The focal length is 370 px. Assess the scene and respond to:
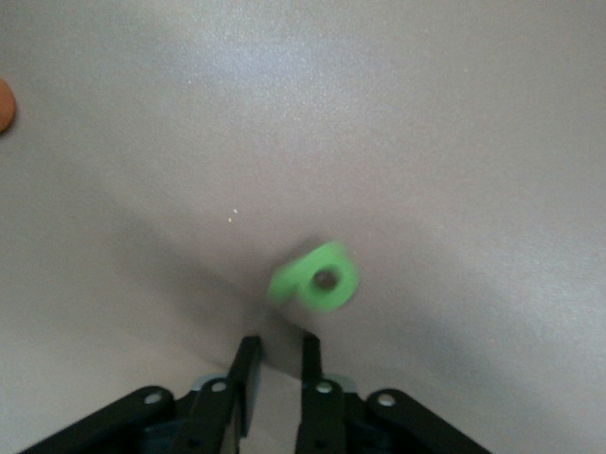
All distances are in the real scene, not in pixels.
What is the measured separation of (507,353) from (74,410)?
0.637ft

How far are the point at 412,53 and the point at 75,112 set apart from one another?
0.446ft

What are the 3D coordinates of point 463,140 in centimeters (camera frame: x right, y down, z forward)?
(6.3, -3.5, 14.5)

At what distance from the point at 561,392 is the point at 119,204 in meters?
0.206

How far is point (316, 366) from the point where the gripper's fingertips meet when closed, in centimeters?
3.4

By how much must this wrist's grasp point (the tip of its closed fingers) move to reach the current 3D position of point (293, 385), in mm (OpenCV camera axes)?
(5, 9, -4)

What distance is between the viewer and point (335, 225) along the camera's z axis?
0.150m

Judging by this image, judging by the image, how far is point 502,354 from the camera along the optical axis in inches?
6.14

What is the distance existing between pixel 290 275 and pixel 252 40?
0.095 m

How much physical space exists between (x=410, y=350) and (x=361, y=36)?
0.426 feet

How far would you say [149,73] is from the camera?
14.4 cm

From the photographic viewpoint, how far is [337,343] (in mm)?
157

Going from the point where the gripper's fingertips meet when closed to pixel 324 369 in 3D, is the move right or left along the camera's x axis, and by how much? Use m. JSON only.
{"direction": "right", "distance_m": 0.019}

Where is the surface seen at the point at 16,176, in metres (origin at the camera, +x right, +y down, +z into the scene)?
(-0.120, -0.022, 0.151)

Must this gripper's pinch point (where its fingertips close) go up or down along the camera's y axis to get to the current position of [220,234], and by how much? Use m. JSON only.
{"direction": "up", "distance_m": 0.057}

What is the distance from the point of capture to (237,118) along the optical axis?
0.477 ft

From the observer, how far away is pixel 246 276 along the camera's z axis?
0.154 meters

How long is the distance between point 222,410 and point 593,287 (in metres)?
0.154

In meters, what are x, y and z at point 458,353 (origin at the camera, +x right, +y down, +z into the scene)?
(0.066, 0.054, 0.156)

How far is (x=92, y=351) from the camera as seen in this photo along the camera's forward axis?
0.526ft

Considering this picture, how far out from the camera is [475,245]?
15.0 cm

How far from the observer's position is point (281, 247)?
0.499ft
